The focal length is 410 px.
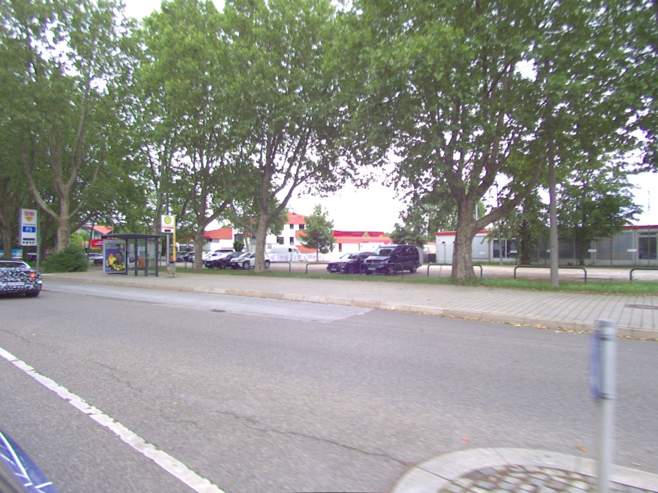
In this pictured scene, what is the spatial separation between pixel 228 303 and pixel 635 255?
36.0m

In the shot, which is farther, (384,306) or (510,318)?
(384,306)

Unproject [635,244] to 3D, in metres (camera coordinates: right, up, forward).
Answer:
(25.95, 0.18, 34.26)

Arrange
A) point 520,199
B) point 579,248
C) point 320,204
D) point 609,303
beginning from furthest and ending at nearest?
point 320,204 > point 579,248 > point 520,199 > point 609,303

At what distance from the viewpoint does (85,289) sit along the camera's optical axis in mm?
18178

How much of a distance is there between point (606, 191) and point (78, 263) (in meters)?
39.7

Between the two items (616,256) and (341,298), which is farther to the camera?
(616,256)

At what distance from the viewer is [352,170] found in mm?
31925

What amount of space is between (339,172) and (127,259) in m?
16.2

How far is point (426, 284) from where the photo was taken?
58.8ft

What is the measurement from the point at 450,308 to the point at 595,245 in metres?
32.9

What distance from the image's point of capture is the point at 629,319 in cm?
837

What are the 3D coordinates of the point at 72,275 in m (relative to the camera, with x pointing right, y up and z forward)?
(-15.88, -1.73, 25.66)

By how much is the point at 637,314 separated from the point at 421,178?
10.6 metres

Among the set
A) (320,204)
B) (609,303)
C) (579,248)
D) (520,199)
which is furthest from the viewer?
(320,204)

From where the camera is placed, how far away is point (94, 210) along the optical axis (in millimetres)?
49649

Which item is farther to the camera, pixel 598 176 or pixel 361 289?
pixel 598 176

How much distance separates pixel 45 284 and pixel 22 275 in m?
0.84

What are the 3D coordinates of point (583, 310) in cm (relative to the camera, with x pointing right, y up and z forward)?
(608, -149, 970)

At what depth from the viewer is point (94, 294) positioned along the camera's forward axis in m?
15.8

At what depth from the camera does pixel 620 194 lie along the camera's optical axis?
97.0 ft

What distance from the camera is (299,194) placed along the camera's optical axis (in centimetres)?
2562

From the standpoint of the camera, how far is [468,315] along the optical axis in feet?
32.9
